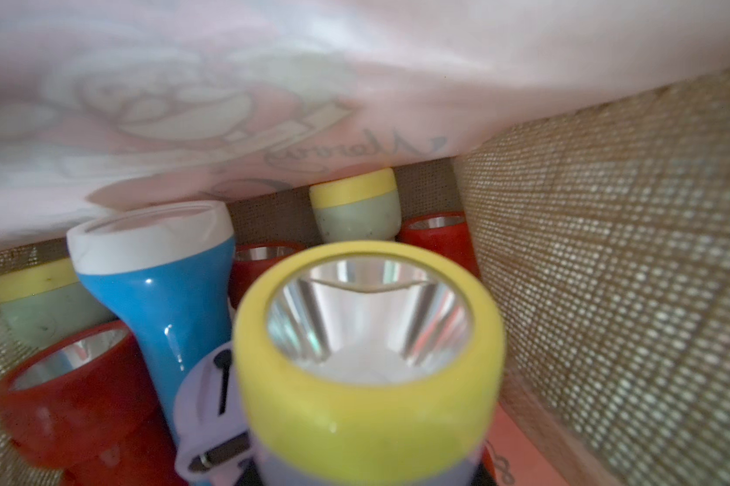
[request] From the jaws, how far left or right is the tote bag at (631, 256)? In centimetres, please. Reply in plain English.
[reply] The left/right gap between the gripper fingers and the tote bag at (631, 256) measures 6 cm right.
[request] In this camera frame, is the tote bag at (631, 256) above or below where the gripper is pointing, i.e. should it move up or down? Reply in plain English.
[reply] Aiming the end effector at the tote bag at (631, 256) requires, in the camera image, a move up.
